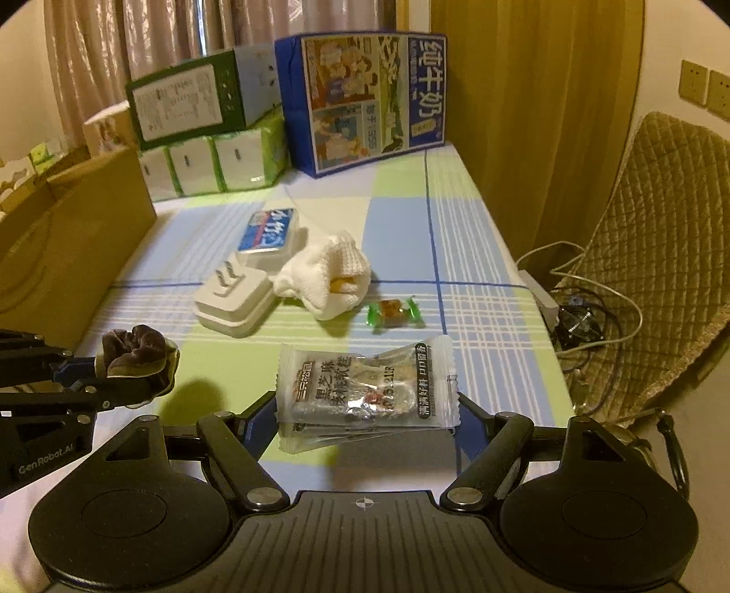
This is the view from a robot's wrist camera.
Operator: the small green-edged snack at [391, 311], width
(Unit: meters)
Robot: To fit around the small green-edged snack at [391, 311], the fingers should spread 0.02 meters.
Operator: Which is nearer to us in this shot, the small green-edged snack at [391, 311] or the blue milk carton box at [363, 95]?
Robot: Comparing the small green-edged snack at [391, 311] with the blue milk carton box at [363, 95], the nearer to the camera is the small green-edged snack.
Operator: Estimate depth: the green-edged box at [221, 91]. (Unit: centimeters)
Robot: The green-edged box at [221, 91] has a depth from the camera of 36 centimeters.
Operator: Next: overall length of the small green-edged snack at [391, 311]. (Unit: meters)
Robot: The length of the small green-edged snack at [391, 311] is about 0.04 meters.
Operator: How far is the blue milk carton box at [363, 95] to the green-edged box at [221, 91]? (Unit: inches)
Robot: Going straight from the blue milk carton box at [363, 95] to the green-edged box at [221, 91] covers 8 inches.
